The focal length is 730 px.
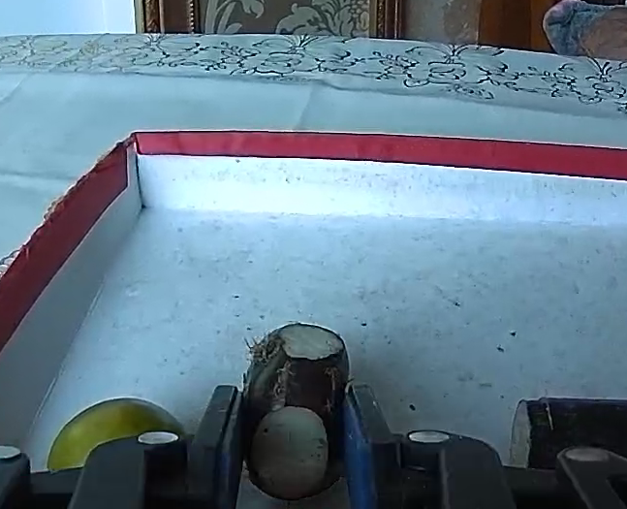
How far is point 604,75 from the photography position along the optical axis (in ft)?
1.720

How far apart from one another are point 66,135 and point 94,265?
16.6 centimetres

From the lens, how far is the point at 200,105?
42.8cm

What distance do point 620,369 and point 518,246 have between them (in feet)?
0.251

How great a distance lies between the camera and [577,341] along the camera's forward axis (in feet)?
0.765

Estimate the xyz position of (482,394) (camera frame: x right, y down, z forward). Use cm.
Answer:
(5.1, 4.2, 21.4)

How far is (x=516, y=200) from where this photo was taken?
29.8cm

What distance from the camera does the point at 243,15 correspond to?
0.901 metres

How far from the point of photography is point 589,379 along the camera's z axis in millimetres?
218

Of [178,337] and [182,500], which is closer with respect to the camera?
[182,500]

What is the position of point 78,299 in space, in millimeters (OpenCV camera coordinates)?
(-80, 16, 241)

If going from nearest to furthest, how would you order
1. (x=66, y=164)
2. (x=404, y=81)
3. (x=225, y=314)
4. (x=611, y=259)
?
(x=225, y=314) → (x=611, y=259) → (x=66, y=164) → (x=404, y=81)

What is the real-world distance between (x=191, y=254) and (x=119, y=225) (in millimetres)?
32

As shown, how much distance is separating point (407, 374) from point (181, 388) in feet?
0.227

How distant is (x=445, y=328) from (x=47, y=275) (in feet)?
0.437

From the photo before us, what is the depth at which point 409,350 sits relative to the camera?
0.760 feet

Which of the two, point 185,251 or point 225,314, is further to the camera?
point 185,251

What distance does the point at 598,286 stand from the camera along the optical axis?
0.853 ft

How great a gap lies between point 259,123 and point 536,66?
10.05 inches

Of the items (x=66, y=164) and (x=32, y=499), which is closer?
(x=32, y=499)

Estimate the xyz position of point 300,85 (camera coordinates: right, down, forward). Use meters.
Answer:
(-0.008, -0.106, 0.451)

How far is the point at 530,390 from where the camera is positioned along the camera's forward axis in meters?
0.214

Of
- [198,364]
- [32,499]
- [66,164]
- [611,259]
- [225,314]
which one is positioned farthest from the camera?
[66,164]
